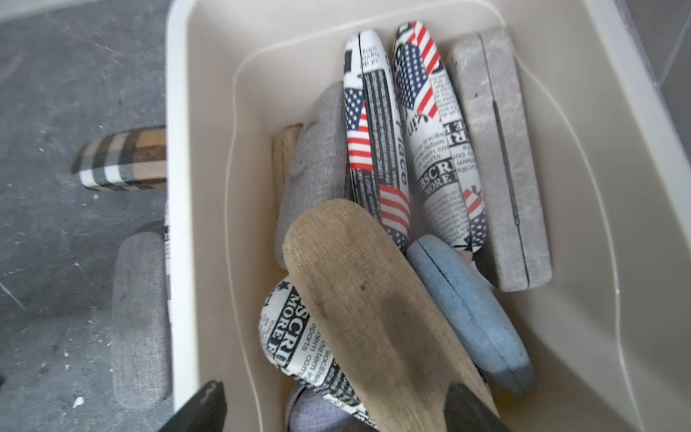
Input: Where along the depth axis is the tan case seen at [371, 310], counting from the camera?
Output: I'd say 13.6 centimeters.
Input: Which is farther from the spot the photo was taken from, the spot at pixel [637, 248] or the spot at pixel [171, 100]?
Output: the spot at pixel [171, 100]
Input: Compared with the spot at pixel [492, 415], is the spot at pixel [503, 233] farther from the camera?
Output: yes
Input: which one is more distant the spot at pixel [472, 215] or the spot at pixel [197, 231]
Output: The farther one is the spot at pixel [472, 215].
